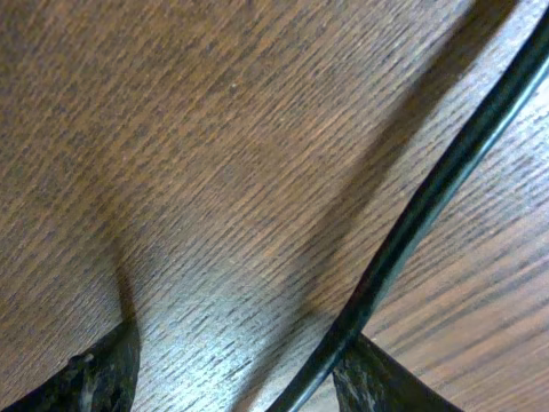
Please tell me the depth of the point at [18, 299] as seen from the camera. (Unit: m)
Answer:
0.086m
is the point at [519, 332] further away than 0.2m from cam
Return a boolean.
Answer:
false
Give me the depth of the point at [395, 54]. (Unit: m)
Answer:
0.070m
is the point at [501, 234] closer than 0.046m to the camera
Return a boolean.
Answer:
false
What depth does the camera see the point at [41, 341] at, in m?
Answer:
0.092m
